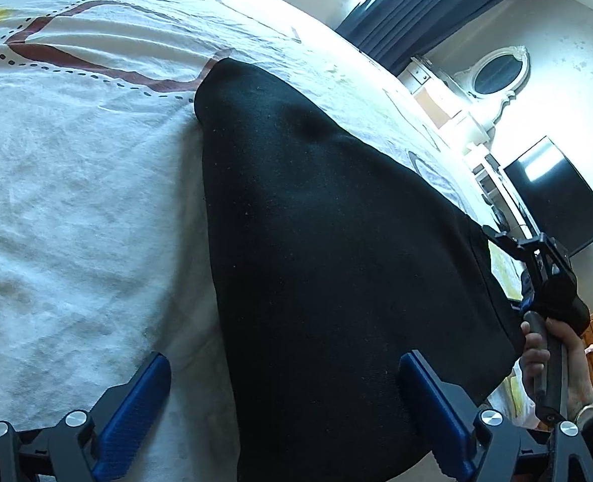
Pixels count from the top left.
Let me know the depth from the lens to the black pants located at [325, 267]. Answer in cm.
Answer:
11.0 centimetres
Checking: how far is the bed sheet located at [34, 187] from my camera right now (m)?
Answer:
0.092 metres
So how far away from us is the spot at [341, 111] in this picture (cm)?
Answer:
41.2 centimetres
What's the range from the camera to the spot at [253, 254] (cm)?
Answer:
10.1 centimetres
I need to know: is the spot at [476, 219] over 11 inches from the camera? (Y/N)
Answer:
Y
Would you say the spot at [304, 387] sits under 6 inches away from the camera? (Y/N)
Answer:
Y
